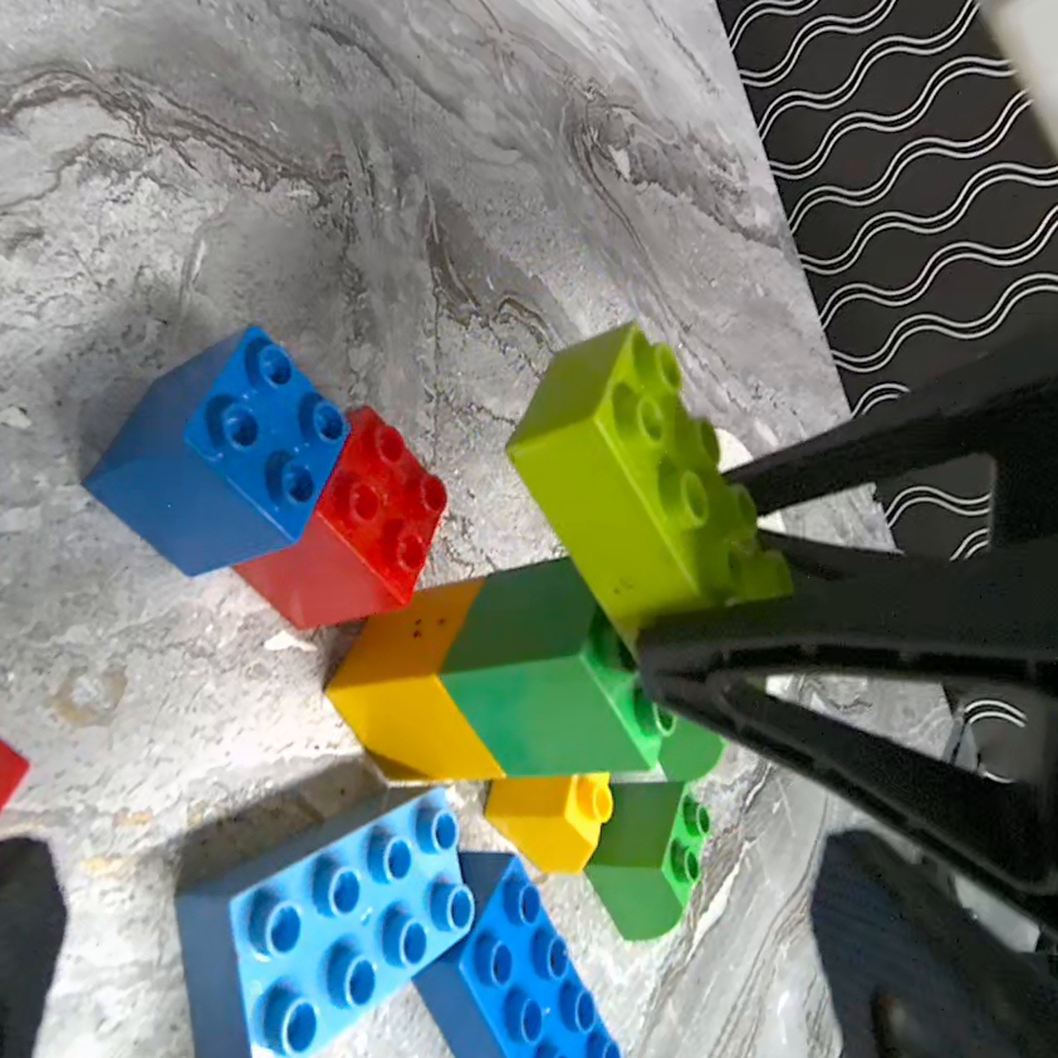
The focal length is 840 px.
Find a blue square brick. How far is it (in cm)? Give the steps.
Position in the image: (218, 464)
Endpoints: (153, 545), (301, 373)
Size in pixels = √((301 - 153)² + (545 - 373)²) = 227 px
Physical size ≈ 4.7 cm
Depth = focal length × physical size / size in pixels = 840 × 4.7 / 227 = 17.4 cm
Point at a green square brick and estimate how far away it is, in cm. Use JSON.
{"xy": [645, 862], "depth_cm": 25.7}
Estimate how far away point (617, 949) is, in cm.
27.1
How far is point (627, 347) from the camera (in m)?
0.15
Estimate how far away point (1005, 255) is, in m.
0.64
